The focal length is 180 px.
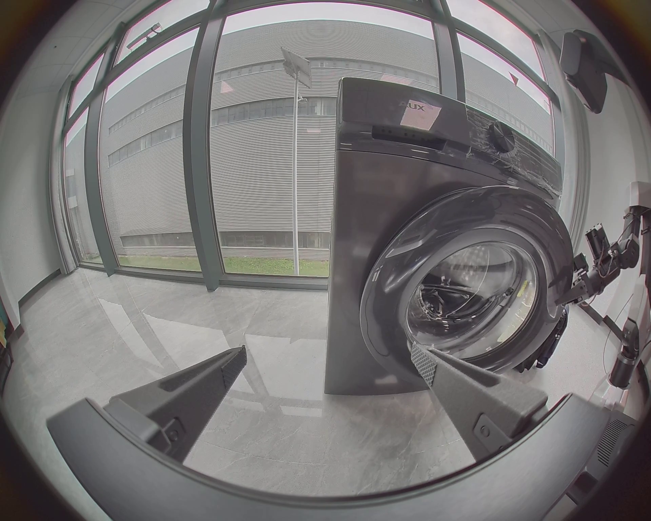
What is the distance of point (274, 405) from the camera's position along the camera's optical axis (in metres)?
0.484

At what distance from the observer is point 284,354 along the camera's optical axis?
0.690 metres

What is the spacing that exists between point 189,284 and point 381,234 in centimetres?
141.6

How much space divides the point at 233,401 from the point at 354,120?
82.7 cm

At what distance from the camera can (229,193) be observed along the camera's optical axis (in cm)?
96.2

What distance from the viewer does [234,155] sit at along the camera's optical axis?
34.16 inches

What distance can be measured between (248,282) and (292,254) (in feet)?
1.184

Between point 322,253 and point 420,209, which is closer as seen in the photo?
point 420,209

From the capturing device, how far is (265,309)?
95.6 centimetres

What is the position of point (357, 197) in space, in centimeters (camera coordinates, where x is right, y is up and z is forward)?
(5.1, 9.6, 26.3)

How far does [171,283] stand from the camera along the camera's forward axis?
3.652 ft

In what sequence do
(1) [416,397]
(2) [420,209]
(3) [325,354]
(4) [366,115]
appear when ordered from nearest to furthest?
(4) [366,115], (2) [420,209], (1) [416,397], (3) [325,354]

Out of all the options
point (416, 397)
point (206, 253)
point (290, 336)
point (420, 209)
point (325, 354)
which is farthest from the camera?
point (206, 253)

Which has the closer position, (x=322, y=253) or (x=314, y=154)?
(x=314, y=154)

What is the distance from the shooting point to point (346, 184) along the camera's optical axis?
255mm

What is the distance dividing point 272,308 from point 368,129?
952 mm

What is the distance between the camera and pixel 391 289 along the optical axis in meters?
0.297

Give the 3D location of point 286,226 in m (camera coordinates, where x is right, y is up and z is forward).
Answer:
(-0.230, 0.202, 1.045)

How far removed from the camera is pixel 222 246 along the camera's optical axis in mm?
1109

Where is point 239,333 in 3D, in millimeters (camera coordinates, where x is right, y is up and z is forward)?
(-413, -360, 773)

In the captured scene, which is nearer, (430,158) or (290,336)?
(430,158)

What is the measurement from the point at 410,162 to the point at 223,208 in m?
1.102

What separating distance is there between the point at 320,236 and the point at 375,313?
0.795 metres
